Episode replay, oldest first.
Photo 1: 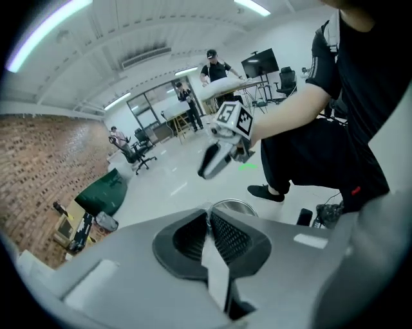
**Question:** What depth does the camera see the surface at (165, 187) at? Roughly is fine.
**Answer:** Roughly 122 cm.

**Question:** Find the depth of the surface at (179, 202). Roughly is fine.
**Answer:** Roughly 92 cm.

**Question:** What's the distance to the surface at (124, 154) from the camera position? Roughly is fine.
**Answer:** Roughly 182 cm.

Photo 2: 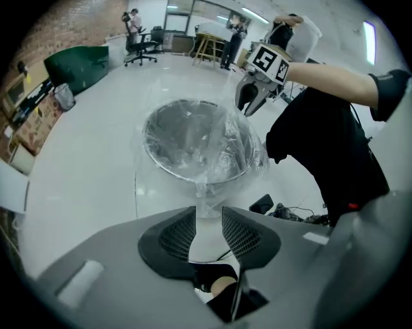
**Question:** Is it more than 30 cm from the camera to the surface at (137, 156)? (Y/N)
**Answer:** Y.

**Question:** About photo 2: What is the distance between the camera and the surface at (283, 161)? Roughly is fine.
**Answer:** Roughly 70 cm.

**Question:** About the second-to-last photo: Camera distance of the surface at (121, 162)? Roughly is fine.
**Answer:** Roughly 211 cm.

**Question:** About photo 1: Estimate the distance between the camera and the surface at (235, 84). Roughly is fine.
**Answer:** Roughly 106 cm.

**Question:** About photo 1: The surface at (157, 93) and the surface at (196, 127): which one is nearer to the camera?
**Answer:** The surface at (196, 127).

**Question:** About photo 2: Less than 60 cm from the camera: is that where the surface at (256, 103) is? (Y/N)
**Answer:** Y.

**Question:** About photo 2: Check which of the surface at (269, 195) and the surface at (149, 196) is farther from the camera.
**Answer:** The surface at (269, 195).

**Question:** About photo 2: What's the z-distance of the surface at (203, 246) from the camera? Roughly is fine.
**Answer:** Roughly 31 cm.

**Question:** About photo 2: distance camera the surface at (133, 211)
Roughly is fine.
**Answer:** Roughly 31 cm.

